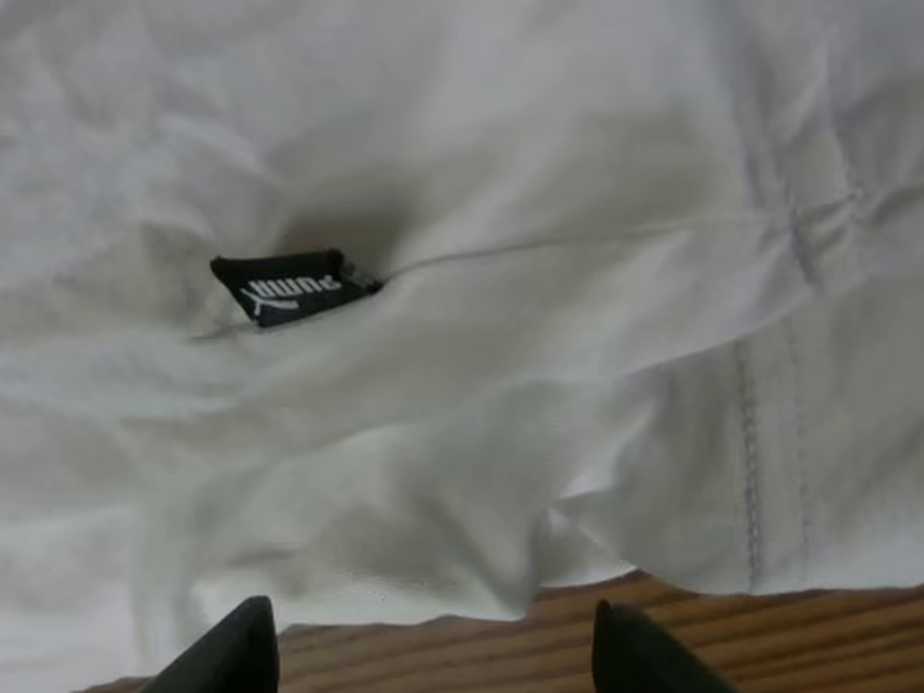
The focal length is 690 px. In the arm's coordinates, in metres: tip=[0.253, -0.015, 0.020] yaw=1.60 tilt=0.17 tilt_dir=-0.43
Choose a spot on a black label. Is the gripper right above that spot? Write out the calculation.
Black label: at (291, 287)
Where the gripper would land: (464, 490)
Error right in the picture ~ -0.025 m
Error up in the picture ~ 0.039 m
Picture right, in the arm's axes = (cos(yaw), sin(yaw)) = (cos(1.60), sin(1.60)) = (-0.029, 1.000)
Picture up, in the arm's axes = (-sin(yaw), cos(yaw)) = (-1.000, -0.029)
Move = error right * picture right + error up * picture up = -0.025 * (-0.029, 1.000) + 0.039 * (-1.000, -0.029) = (-0.038, -0.026) m
Target = tip + move = (0.253, -0.015) + (-0.038, -0.026) = (0.215, -0.041) m
Distance to move = sqrt((-0.038)**2 + (-0.026)**2) = 0.046 m
Lined up (within 0.02 m)? 0.046 >= 0.02, so no
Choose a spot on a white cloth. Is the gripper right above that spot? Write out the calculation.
White cloth: at (662, 193)
Where the gripper would land: (464, 490)
Error right in the picture ~ 0.026 m
Error up in the picture ~ 0.052 m
Picture right, in the arm's axes = (cos(yaw), sin(yaw)) = (cos(1.60), sin(1.60)) = (-0.029, 1.000)
Picture up, in the arm's axes = (-sin(yaw), cos(yaw)) = (-1.000, -0.029)
Move = error right * picture right + error up * picture up = 0.026 * (-0.029, 1.000) + 0.052 * (-1.000, -0.029) = (-0.053, 0.024) m
Target = tip + move = (0.253, -0.015) + (-0.053, 0.024) = (0.200, 0.009) m
Distance to move = sqrt((-0.053)**2 + 0.024**2) = 0.058 m
Lined up (within 0.02 m)? 0.058 >= 0.02, so no
